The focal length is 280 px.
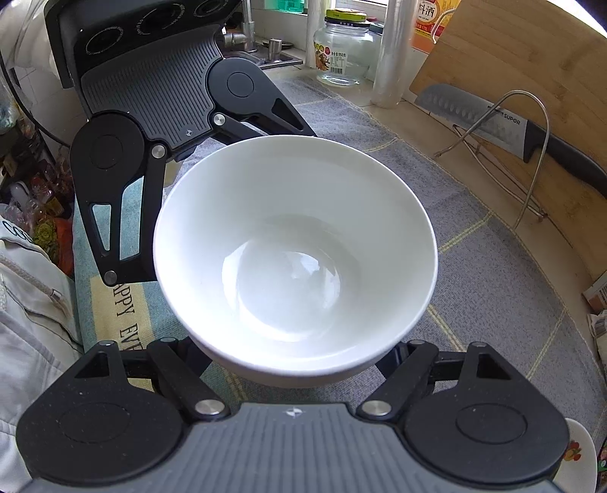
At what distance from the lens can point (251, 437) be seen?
4.6cm

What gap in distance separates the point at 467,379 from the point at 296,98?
1.471ft

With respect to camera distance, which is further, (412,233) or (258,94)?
(258,94)

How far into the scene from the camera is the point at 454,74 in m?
0.264

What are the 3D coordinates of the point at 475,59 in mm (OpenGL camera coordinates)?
(230, 253, -232)

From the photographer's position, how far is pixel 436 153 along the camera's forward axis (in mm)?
318

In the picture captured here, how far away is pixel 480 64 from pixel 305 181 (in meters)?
0.322

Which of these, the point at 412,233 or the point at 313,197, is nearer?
the point at 412,233

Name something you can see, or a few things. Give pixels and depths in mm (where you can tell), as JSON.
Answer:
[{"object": "teal mat", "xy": [131, 218], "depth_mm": 247}, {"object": "wire rack", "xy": [504, 151]}]

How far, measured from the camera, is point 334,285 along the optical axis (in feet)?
0.430

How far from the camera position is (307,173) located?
0.131 m

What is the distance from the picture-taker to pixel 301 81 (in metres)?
0.443

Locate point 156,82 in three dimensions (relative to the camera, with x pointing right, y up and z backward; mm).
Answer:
(-73, 94, -115)

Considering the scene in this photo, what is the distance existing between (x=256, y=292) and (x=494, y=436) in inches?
4.27

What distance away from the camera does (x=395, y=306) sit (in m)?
0.099

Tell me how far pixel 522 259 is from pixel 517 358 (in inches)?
4.63

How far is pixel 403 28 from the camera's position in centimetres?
28.1
